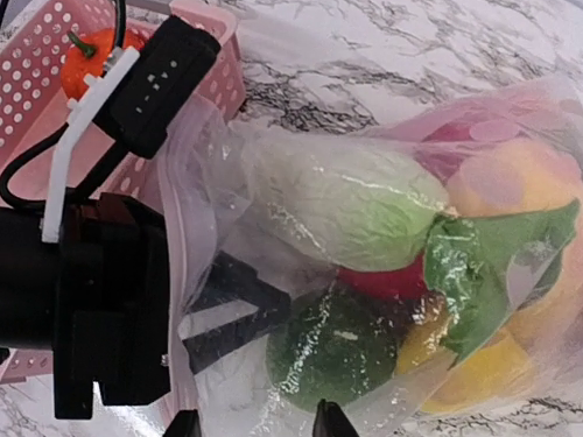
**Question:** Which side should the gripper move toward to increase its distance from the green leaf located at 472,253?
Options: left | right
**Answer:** left

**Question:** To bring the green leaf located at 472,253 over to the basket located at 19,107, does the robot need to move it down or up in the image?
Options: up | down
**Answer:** up

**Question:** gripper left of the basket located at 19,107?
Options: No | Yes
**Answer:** No

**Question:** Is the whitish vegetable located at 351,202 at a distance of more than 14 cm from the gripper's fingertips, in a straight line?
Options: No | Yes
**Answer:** No

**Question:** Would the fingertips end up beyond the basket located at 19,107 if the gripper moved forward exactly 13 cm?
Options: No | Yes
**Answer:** No

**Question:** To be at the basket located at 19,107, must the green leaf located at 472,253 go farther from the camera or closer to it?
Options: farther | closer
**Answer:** farther

